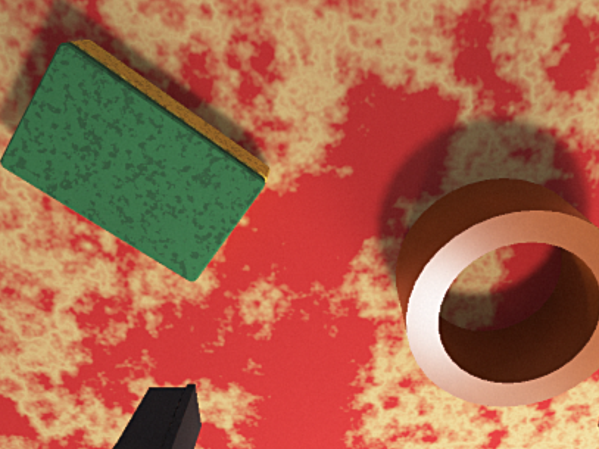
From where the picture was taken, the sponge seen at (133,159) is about 249 millimeters away.
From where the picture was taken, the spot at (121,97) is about 239 millimeters away.
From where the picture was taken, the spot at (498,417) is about 322 millimeters away.
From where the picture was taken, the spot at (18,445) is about 348 millimeters away.
